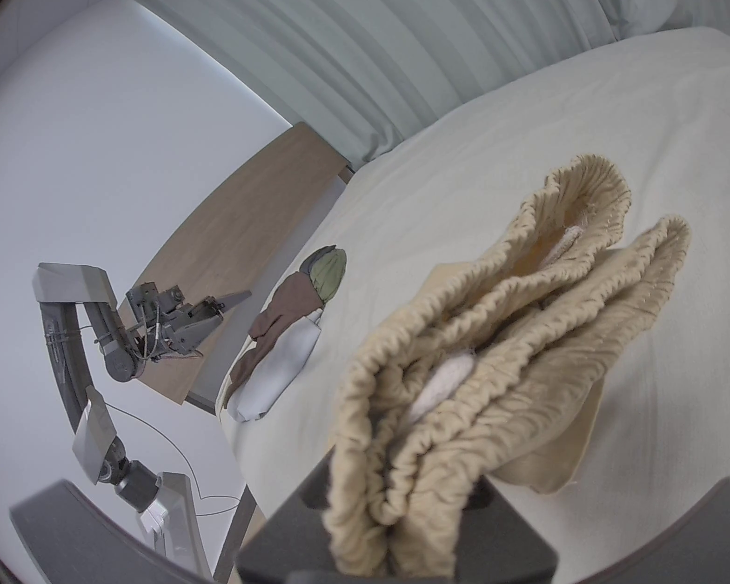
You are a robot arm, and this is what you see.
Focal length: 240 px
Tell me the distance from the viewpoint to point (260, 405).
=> 0.457 m
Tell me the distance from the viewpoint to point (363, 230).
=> 0.664 m
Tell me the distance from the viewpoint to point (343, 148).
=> 1.286 m
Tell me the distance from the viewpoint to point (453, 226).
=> 0.366 m
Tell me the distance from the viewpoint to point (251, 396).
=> 0.473 m
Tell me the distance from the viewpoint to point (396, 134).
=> 1.154 m
